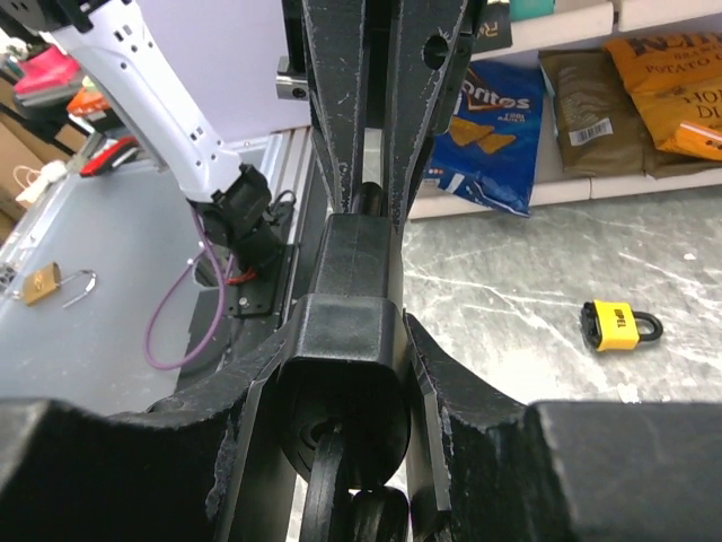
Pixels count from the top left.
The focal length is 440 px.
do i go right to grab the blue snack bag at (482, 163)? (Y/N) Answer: Y
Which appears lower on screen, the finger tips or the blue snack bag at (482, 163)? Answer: the finger tips
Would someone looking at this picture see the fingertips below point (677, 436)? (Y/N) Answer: N
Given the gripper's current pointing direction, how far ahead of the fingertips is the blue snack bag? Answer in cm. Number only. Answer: 36.1
